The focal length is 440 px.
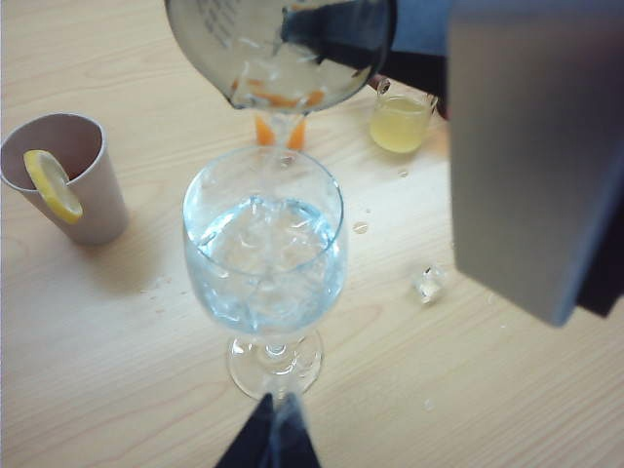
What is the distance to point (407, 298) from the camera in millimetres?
380

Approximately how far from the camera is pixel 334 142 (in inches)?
18.56

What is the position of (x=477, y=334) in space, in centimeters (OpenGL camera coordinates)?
(12.9, -8.2, -36.6)

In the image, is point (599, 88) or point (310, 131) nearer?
point (599, 88)

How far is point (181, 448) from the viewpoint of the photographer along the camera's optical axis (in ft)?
1.014

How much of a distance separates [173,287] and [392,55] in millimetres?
292

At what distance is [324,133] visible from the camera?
1.567 feet

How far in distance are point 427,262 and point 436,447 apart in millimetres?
151

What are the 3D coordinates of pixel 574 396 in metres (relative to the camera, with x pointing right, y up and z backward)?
(0.197, -0.125, -0.345)

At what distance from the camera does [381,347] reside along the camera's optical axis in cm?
35.6

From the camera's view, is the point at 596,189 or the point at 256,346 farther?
the point at 256,346

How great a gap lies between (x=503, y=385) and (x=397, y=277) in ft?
0.386

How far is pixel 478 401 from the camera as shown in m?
0.338

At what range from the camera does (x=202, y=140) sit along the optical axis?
0.461 meters

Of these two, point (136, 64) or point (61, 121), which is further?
point (136, 64)

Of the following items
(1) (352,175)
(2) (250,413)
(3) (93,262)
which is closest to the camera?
(2) (250,413)

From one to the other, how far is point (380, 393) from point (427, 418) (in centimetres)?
3.8

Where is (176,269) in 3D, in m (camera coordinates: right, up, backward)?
(-0.123, -0.030, -0.381)

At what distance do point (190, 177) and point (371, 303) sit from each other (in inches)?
8.43

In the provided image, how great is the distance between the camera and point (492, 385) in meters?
0.345

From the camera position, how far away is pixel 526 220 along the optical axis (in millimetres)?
57

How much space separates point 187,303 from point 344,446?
16.5cm

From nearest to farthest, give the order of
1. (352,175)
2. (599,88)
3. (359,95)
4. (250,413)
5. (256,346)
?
(599,88) < (250,413) < (256,346) < (352,175) < (359,95)
